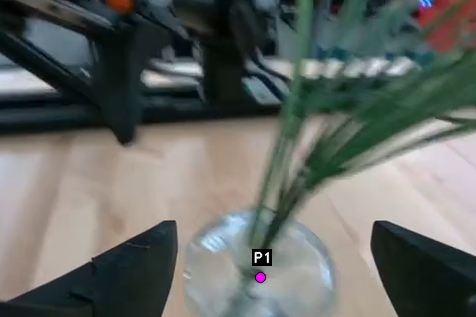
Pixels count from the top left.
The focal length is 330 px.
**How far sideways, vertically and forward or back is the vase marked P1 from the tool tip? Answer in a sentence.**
The move that takes the tool tip to the vase marked P1, in its own frame, is 0.002 m left, 0.033 m down and 0.020 m forward.

